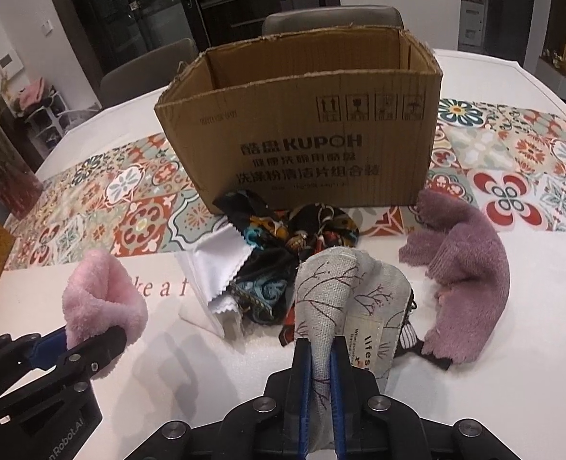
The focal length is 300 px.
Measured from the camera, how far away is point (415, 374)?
0.194 metres

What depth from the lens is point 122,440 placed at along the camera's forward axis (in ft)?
0.669

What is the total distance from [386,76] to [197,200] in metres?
0.273

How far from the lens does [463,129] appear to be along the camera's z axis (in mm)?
365

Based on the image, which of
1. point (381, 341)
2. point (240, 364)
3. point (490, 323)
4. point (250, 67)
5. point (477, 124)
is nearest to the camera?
point (381, 341)

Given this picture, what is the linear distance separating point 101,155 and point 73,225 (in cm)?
21.7

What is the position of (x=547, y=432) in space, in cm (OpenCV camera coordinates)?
(21.3, 15.9, 12.3)

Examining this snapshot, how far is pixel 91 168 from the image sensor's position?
1.823 ft

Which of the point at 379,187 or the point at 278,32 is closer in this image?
the point at 379,187

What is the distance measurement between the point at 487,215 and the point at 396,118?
15.9 centimetres

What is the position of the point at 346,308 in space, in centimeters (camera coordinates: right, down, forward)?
(2.8, 3.4, 12.5)

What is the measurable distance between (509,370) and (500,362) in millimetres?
12

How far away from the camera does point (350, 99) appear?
20.5 centimetres

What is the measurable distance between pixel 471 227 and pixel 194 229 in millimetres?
291

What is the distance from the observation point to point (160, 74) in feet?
2.479

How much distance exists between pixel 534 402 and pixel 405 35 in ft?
1.238

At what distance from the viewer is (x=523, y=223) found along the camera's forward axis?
24.9cm

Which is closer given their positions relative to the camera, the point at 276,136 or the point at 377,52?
the point at 276,136

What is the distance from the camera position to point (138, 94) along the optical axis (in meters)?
0.790

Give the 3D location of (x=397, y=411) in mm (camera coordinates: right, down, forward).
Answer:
(29, 47, 62)

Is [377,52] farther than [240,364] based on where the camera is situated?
Yes

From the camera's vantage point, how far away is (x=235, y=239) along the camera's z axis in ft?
0.811

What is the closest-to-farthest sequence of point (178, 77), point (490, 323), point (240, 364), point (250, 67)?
1. point (490, 323)
2. point (240, 364)
3. point (178, 77)
4. point (250, 67)
